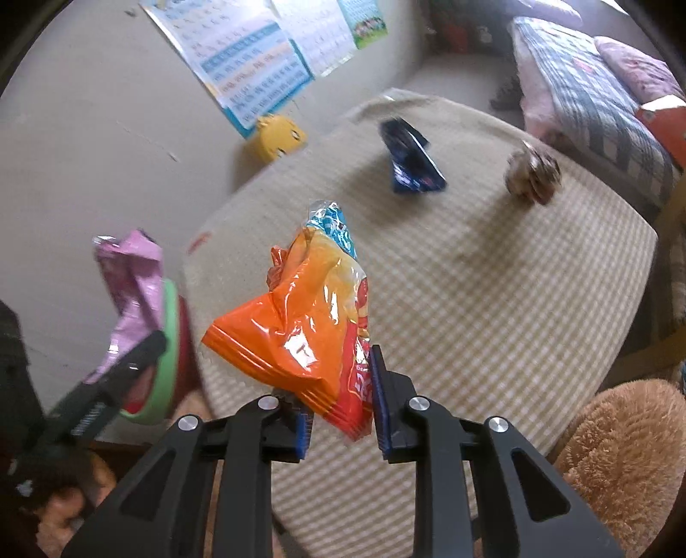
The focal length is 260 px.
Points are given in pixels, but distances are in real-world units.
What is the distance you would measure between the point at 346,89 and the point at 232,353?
1.205 meters

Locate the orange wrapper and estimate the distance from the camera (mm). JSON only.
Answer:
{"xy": [308, 322], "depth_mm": 87}

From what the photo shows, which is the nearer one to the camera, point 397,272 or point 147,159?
point 397,272

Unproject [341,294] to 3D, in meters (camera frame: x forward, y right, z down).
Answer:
(0.106, -0.001, 0.002)

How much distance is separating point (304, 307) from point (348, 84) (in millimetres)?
1207

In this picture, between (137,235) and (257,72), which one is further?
(257,72)

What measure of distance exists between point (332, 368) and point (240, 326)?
33mm

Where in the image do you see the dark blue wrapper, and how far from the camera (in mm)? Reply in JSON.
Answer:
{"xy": [409, 159], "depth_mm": 274}

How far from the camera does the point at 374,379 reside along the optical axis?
0.092 m

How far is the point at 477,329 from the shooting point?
20.2cm

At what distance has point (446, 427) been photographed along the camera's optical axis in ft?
0.214

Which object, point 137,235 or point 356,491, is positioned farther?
point 356,491

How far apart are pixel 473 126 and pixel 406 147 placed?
0.140 metres

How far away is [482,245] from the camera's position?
0.755 ft

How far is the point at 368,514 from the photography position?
16.1 centimetres

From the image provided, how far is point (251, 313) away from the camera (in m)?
0.078

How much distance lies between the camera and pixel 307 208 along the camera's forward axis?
1.085 feet

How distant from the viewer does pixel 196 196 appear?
595 millimetres

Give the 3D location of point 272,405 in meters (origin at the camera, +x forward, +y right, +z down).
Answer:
(0.078, -0.023, 0.038)
